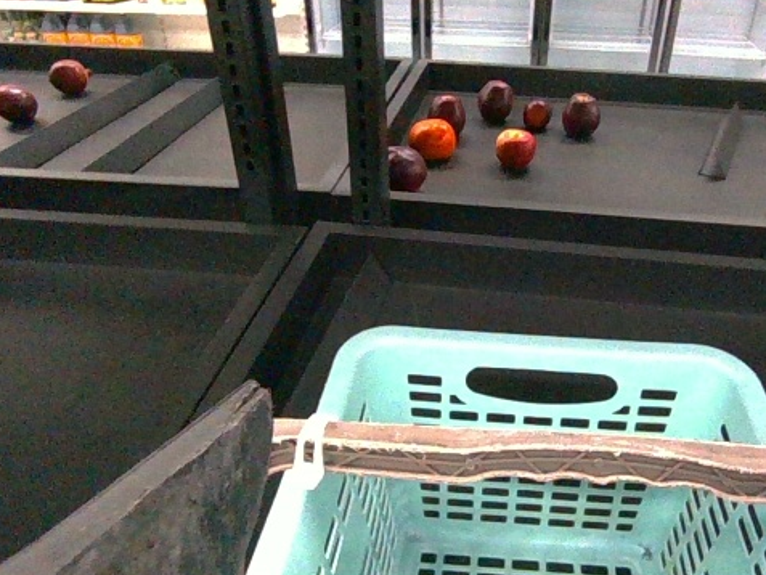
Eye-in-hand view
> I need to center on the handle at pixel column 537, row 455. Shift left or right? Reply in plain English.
With respect to the fingers, the handle at pixel column 537, row 455 is located on the right.
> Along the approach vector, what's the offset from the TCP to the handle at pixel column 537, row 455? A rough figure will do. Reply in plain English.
For the fingertips to be even with the handle at pixel column 537, row 455, the arm must advance 8 cm.
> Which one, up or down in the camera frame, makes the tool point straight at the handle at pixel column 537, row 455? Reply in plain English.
In the gripper's camera frame, the direction toward the handle at pixel column 537, row 455 is down.
